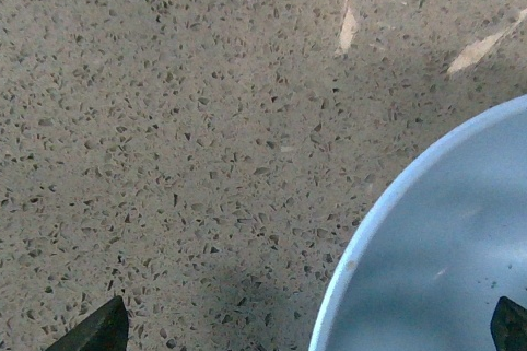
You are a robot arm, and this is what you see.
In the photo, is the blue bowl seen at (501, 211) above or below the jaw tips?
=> above
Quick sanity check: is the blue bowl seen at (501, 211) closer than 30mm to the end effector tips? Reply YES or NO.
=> NO
